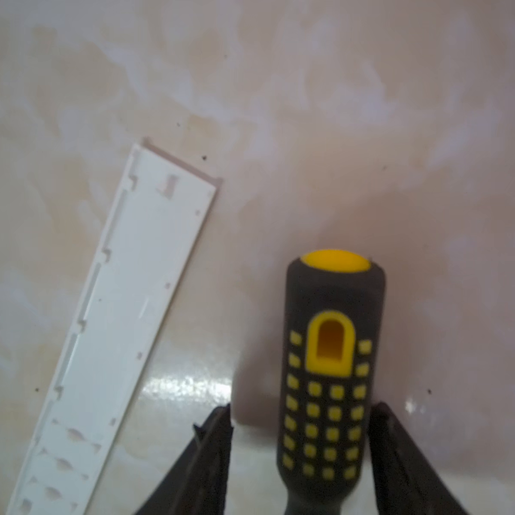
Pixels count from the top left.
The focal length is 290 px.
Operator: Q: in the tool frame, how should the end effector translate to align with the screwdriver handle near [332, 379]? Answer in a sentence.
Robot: Move 0.4 inches right and 1.3 inches up.
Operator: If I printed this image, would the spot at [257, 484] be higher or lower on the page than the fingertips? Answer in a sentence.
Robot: In the image, the spot at [257, 484] appears lower than the fingertips.
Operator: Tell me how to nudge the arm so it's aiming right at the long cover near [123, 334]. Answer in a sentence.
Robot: Shift 2.3 inches left and 0.8 inches up.
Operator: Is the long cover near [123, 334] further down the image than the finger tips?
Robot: No.
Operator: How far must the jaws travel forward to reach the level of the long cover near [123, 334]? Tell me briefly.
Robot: The long cover near [123, 334]: 0.7 inches.
